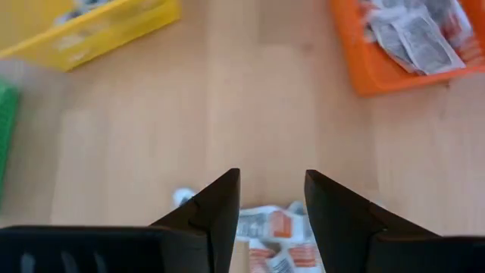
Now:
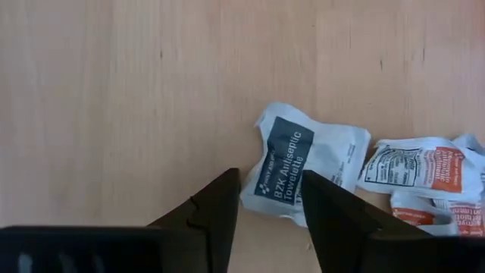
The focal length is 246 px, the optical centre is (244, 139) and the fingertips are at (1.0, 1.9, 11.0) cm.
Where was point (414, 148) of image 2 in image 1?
[257, 213]
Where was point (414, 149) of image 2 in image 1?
[258, 214]
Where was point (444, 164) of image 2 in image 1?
[278, 222]
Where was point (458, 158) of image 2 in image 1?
[286, 218]
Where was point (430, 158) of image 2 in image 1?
[269, 219]
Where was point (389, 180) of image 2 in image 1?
[248, 233]
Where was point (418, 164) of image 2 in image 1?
[261, 223]
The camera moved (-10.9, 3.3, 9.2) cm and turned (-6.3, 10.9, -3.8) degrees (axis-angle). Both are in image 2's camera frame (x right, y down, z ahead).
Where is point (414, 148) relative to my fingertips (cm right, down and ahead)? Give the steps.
Match in image 1: (257, 213)
Lens distortion: small
Corrected for the turn = (257, 213) rotated by (6.3, -10.9, 3.8) degrees = (206, 184)
Parallax in x = 206 − 414 = -208 px
Pixels from centre = 206 − 244 = -38 px
Depth = (focal length × move right − pixels from centre × move ahead) ÷ parallax = (246 × (-10.9) − (-38) × 9.2) ÷ (-208) = (-2681.4 − (-349.6)) ÷ (-208) = -2331.8 ÷ (-208) = 11.2 cm
Right of the camera = (x − centre x) × depth ÷ focal length = (414 − 244) × 11.2 ÷ 246 = 7.7 cm
Down from the camera = (y − centre y) × depth ÷ focal length = (148 − 139) × 11.2 ÷ 246 = 0.4 cm
Offset = (right, down, depth) − fingertips = (7.7, 0.4, 11.2) − (1.0, 1.9, 11.0) = (6.7, -1.5, 0.2) cm
Would closing now pinch that exact spot? no
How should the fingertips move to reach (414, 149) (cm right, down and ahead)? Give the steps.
Match in image 1: (258, 214)
Lens distortion: small
Corrected for the turn = (258, 214) rotated by (6.3, -10.9, 3.8) degrees = (207, 185)
Parallax in x = 207 − 414 = -207 px
Pixels from centre = 207 − 244 = -37 px
Depth = (focal length × move right − pixels from centre × move ahead) ÷ parallax = (246 × (-10.9) − (-37) × 9.2) ÷ (-207) = (-2681.4 − (-340.4)) ÷ (-207) = -2341 ÷ (-207) = 11.3 cm
Right of the camera = (x − centre x) × depth ÷ focal length = (414 − 244) × 11.3 ÷ 246 = 7.8 cm
Down from the camera = (y − centre y) × depth ÷ focal length = (149 − 139) × 11.3 ÷ 246 = 0.5 cm
Offset = (right, down, depth) − fingertips = (7.8, 0.5, 11.3) − (1.0, 1.9, 11.0) = (6.8, -1.4, 0.3) cm
Would closing now pinch that exact spot? no
